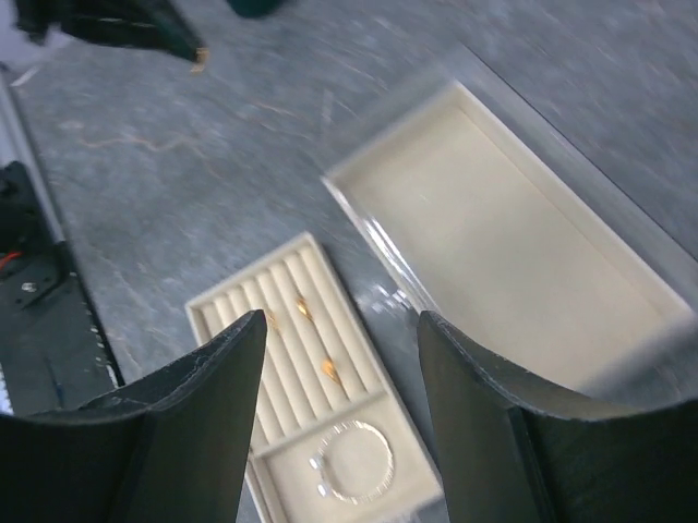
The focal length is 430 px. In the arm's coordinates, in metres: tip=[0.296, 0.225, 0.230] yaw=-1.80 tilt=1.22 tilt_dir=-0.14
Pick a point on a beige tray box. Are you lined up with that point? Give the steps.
Beige tray box: at (301, 402)
Spot straight below the gripper: (408, 373)
Offset right in the picture ≈ -0.087 m
Offset up in the picture ≈ -0.020 m
Picture right, in the arm's axes = (cos(yaw), sin(yaw)) = (cos(-1.80), sin(-1.80)) = (-0.227, -0.974)
Picture up, in the arm's axes = (-sin(yaw), cos(yaw)) = (0.974, -0.227)
Move = offset right × picture right + offset up × picture up = -0.087 × (-0.227, -0.974) + (-0.020) × (0.974, -0.227) = (0.000, 0.089) m
Target = tip + move = (0.296, 0.225) + (0.000, 0.089) = (0.296, 0.314) m
Length of the move = √(0.000² + 0.089²) = 0.089 m
Lined up (within 0.02 m)? 0.089 ≥ 0.02, so no
